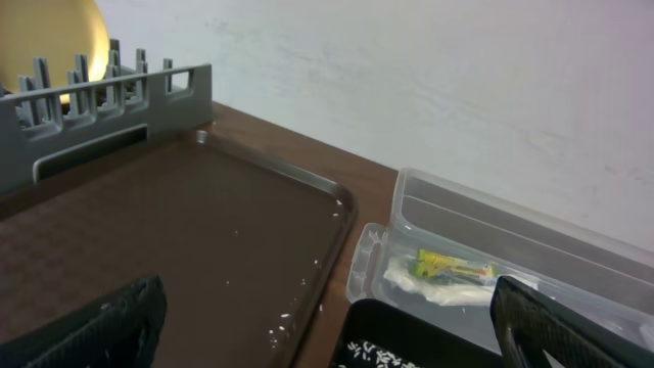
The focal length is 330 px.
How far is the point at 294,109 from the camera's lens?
0.633 metres

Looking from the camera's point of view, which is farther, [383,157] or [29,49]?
[383,157]

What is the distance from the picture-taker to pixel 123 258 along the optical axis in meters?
0.293

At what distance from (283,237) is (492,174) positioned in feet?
1.295

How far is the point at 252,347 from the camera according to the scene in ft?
0.838

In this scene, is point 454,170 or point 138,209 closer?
point 138,209

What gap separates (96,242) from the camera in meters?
0.299

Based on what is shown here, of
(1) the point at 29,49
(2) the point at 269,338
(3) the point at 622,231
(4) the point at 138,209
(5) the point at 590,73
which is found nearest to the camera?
(2) the point at 269,338

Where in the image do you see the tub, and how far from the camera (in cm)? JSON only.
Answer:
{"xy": [491, 267], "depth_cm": 34.8}

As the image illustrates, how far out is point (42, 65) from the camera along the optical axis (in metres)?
0.401

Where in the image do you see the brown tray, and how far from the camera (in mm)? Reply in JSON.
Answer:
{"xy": [175, 235], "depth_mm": 333}

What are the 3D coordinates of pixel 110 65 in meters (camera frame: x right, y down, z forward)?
(-0.327, -0.179, 0.505)

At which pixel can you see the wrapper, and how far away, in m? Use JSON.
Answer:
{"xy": [449, 268], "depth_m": 0.335}

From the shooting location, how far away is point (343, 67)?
576 mm

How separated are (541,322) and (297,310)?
248mm

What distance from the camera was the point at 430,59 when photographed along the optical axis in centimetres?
53.0

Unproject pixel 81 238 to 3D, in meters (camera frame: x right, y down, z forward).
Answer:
(-0.221, 0.051, 0.299)

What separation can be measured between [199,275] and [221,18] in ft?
1.639

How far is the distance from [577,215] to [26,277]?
0.722 metres

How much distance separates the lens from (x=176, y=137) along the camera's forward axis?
1.615 ft
